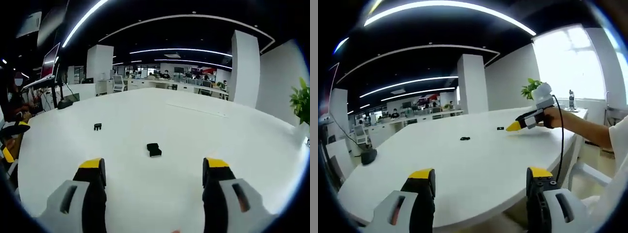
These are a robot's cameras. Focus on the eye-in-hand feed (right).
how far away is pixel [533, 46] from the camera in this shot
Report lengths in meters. 1.949 m.
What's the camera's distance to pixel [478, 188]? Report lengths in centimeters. 11.8 cm.
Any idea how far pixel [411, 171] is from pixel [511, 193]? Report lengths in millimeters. 188 mm.
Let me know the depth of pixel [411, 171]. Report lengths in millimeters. 162 mm.
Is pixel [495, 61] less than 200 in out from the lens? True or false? True.
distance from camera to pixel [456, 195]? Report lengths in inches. 4.2 in.
